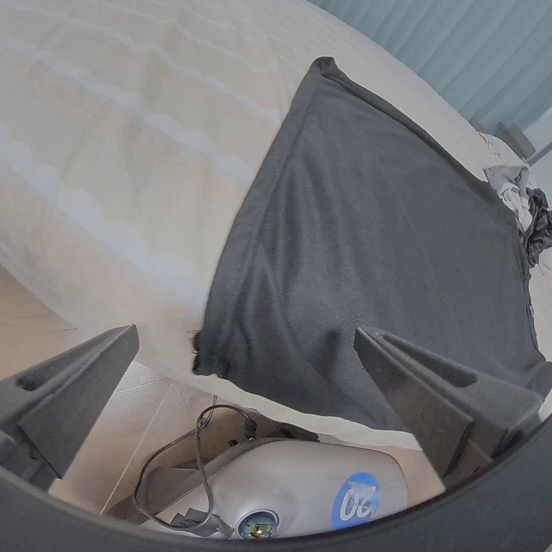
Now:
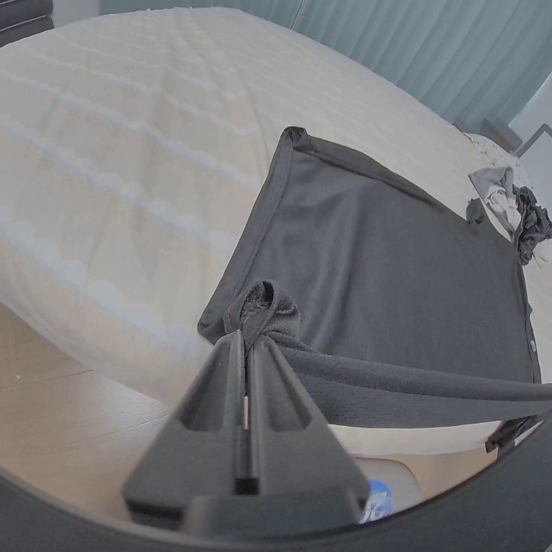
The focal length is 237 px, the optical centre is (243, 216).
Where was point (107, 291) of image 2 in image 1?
[81, 203]
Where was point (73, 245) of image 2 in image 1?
[50, 149]
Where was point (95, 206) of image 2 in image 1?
[84, 112]
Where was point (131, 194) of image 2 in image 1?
[129, 105]
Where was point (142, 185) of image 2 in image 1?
[143, 98]
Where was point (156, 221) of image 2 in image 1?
[153, 133]
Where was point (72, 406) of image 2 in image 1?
hidden
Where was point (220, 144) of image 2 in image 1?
[235, 75]
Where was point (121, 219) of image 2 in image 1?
[112, 126]
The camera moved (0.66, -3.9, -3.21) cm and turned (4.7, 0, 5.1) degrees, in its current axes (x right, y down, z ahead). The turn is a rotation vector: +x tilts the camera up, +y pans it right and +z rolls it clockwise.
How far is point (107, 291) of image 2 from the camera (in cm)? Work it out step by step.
Same point in image 1: (81, 203)
Lens distortion: too large to triangulate
Estimated depth ≈ 13.7 cm
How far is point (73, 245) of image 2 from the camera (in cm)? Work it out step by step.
Same point in image 1: (50, 149)
Lens distortion: too large to triangulate
Estimated depth ≈ 14.3 cm
